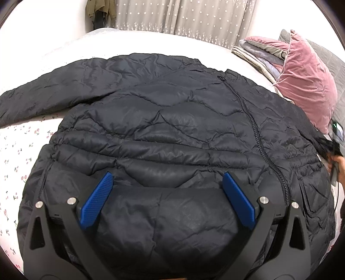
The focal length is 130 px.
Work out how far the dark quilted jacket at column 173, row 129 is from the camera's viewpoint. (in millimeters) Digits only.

158

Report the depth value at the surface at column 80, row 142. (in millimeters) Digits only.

123

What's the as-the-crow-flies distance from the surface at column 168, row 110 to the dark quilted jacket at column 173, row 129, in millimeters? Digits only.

29

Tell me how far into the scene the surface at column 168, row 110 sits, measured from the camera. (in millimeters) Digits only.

171

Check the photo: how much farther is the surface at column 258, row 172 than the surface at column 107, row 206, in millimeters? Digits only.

59

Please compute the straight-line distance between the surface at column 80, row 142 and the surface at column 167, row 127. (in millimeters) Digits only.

104

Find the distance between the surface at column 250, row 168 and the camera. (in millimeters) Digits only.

147

